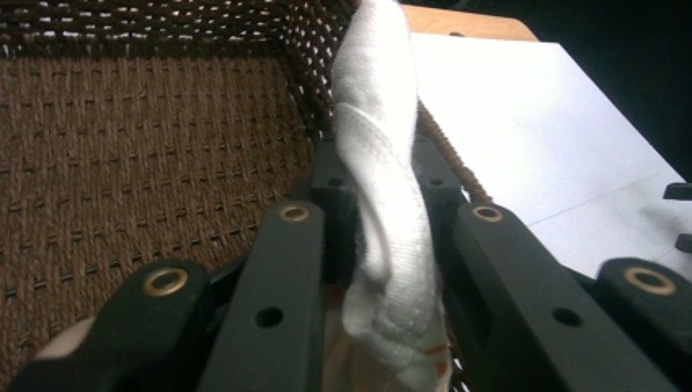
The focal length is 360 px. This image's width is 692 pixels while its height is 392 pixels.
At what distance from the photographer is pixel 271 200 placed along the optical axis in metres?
0.260

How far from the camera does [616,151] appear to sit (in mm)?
534

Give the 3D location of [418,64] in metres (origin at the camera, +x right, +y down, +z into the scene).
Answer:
(0.092, -0.167, 0.448)

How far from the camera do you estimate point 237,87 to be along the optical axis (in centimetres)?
30.6

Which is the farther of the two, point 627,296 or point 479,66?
point 479,66

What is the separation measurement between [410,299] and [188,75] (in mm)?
284

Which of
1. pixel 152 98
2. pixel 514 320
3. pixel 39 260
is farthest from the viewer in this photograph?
pixel 152 98

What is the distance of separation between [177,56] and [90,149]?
4.44 inches

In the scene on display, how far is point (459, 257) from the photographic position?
8.2cm

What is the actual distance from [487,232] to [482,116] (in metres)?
0.407

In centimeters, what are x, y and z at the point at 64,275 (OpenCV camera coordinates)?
(-15.3, 4.3, 19.1)

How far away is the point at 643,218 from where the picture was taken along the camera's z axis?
462 millimetres

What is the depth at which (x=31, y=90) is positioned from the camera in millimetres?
236

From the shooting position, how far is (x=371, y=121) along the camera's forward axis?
0.090 meters

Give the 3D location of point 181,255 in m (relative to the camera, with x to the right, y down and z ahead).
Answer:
(-0.101, 0.036, 0.216)

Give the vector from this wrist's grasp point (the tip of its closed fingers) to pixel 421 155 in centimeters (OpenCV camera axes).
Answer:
(1.8, -0.7, -0.1)

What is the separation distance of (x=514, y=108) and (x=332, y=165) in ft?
1.519

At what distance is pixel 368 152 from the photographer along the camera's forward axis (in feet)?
0.292

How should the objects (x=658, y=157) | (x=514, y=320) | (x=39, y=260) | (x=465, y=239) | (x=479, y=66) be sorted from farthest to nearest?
(x=658, y=157) → (x=479, y=66) → (x=39, y=260) → (x=465, y=239) → (x=514, y=320)

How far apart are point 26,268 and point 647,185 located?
693 millimetres

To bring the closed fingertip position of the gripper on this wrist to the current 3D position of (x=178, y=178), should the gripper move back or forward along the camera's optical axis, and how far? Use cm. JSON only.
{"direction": "forward", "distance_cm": 13.5}

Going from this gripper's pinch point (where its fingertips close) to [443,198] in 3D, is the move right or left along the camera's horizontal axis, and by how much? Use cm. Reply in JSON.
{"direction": "right", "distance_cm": 2.0}

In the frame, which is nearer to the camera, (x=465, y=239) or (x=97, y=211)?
(x=465, y=239)

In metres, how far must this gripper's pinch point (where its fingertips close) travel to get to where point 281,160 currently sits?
0.186

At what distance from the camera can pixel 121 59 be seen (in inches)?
10.81

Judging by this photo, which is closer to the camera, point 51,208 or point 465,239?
point 465,239

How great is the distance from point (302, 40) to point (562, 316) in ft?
0.980
